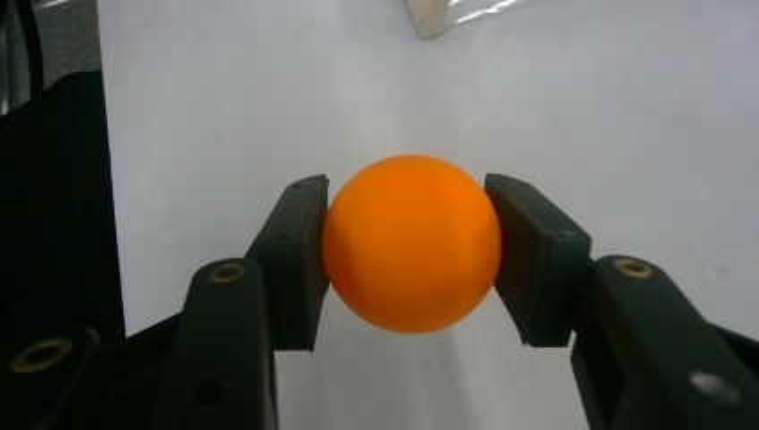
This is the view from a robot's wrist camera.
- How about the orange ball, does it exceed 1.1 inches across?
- yes
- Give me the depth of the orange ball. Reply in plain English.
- From the look of it, the orange ball is 3.4 inches from the camera.
